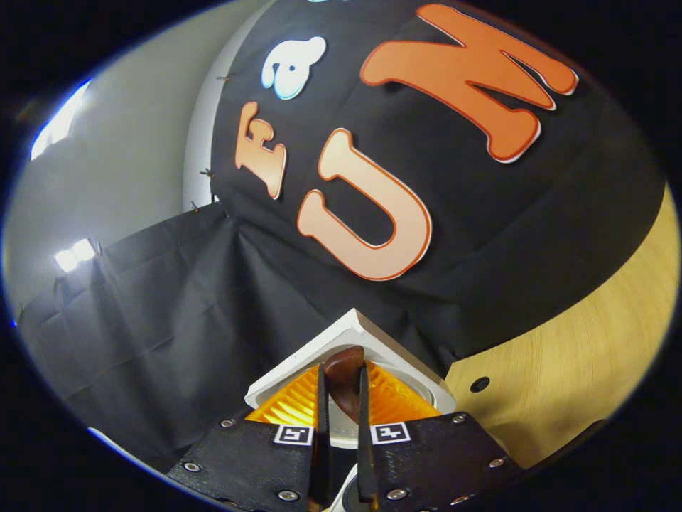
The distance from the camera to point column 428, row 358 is 63.1 centimeters.
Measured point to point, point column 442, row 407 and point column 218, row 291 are 82.7 centimeters apart.
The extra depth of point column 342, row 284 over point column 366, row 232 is 23.9 centimeters.
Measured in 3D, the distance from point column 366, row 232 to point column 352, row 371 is 40.2 centimeters.
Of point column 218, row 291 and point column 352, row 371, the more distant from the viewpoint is point column 218, row 291.
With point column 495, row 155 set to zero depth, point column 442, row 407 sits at -6.5 centimeters.
